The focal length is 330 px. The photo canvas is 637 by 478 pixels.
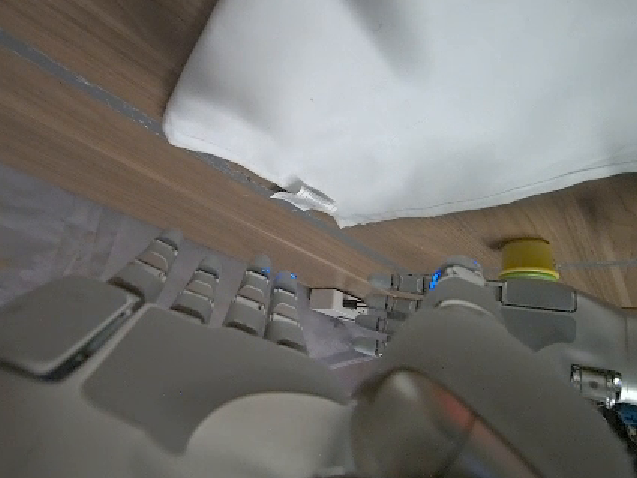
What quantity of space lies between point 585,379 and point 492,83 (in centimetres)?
22.7

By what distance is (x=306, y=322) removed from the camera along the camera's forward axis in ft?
2.736

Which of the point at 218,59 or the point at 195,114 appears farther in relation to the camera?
the point at 195,114

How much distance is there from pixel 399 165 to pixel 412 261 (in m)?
0.274

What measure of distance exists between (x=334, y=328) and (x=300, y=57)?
775mm

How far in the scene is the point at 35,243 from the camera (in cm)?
39.0

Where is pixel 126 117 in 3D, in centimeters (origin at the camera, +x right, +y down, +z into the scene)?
(-17.1, -10.1, 27.5)

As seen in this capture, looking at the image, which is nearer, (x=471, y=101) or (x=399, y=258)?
(x=471, y=101)

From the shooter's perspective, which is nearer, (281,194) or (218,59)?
(218,59)

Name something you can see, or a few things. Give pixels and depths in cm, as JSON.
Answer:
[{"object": "cloth", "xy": [450, 87], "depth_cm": 22.1}]

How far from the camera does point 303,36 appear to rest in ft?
0.636

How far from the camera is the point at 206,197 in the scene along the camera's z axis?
1.350ft

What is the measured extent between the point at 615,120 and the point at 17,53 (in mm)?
394

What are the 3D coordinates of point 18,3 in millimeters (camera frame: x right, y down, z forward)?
(-185, -135, 181)

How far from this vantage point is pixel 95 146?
322mm

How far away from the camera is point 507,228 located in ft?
1.323

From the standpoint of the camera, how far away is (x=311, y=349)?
82.9cm

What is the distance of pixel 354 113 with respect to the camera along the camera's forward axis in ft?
0.807
